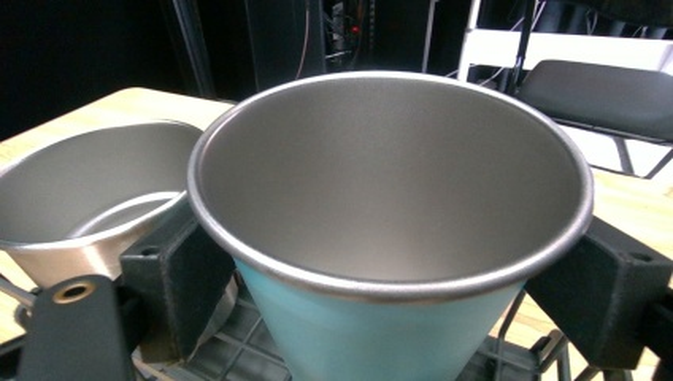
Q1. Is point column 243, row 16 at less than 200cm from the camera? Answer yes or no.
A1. Yes

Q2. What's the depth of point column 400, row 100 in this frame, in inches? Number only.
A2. 4.4

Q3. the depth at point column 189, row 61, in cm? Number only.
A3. 124.0

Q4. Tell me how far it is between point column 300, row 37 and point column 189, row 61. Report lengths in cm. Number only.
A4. 42.1

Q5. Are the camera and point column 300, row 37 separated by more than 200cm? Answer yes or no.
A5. No

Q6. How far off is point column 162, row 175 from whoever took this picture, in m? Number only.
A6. 0.166

